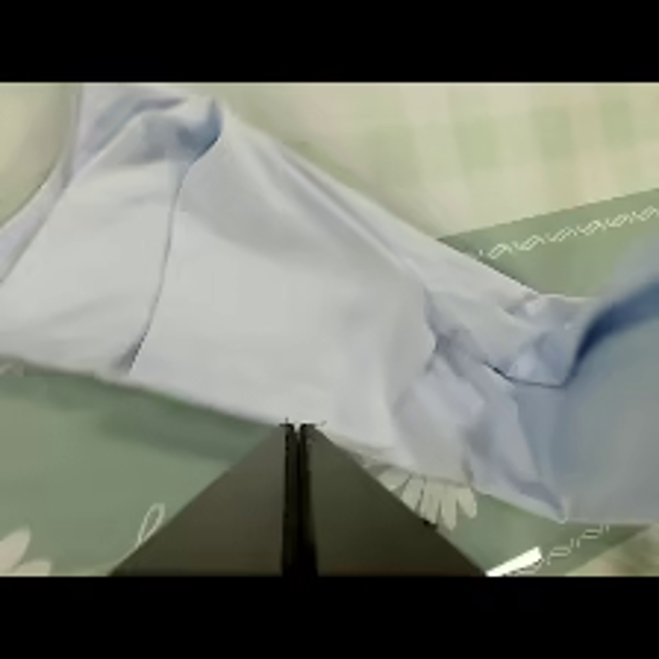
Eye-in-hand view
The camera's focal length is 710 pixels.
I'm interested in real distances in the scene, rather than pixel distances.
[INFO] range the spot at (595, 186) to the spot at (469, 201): 141 millimeters
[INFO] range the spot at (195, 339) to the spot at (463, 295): 203 millimeters
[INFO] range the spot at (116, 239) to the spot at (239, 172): 87 millimeters
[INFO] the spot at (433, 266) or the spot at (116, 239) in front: the spot at (116, 239)
